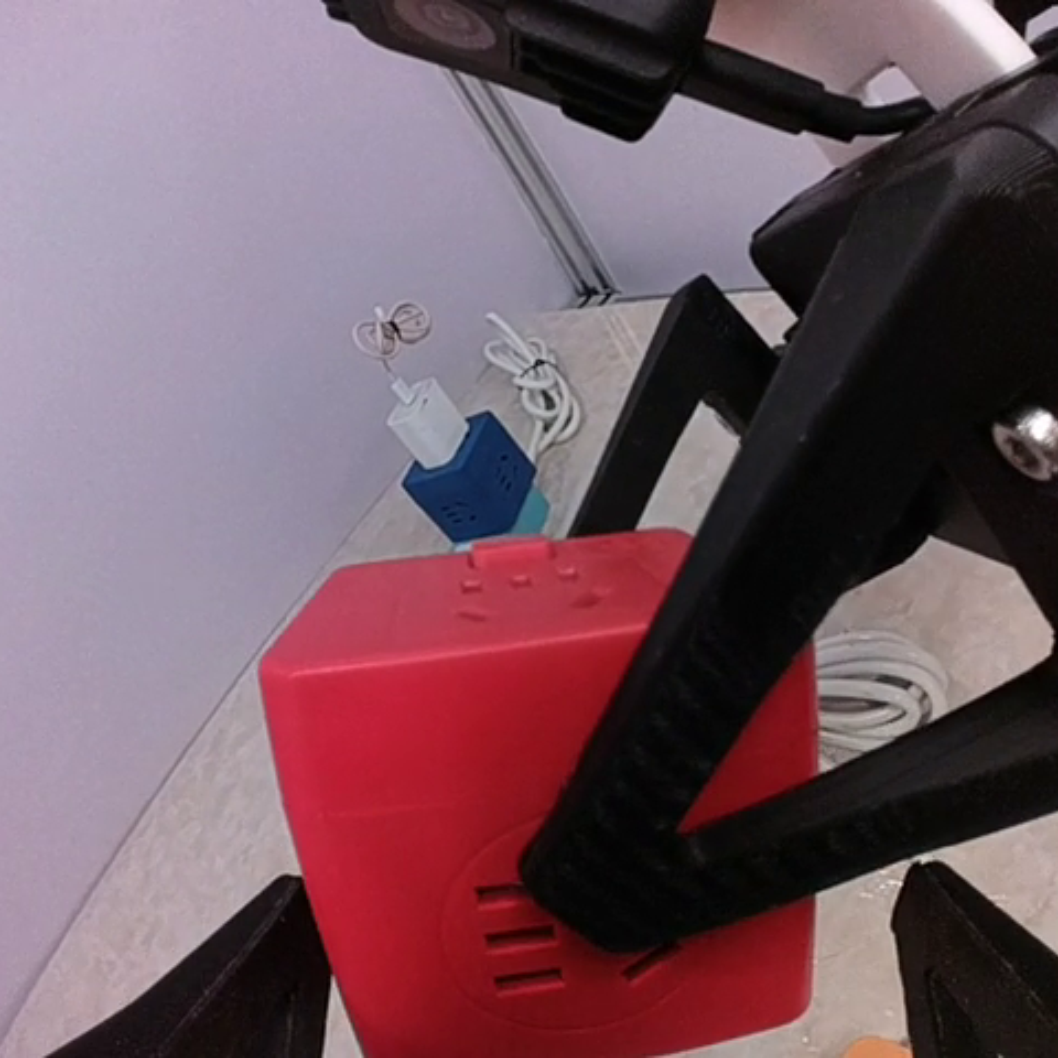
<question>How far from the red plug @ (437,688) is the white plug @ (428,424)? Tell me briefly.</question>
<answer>roughly 43.5 centimetres</answer>
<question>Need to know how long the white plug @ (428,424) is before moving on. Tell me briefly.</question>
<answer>About 6.2 centimetres, I think.</answer>
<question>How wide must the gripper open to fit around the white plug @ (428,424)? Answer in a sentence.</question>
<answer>It's about 4.2 centimetres across.</answer>
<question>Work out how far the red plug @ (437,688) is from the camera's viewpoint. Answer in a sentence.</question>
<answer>The camera is 7.1 centimetres from the red plug @ (437,688).</answer>
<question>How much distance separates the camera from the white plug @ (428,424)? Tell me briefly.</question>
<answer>Looks like 48.8 centimetres.</answer>
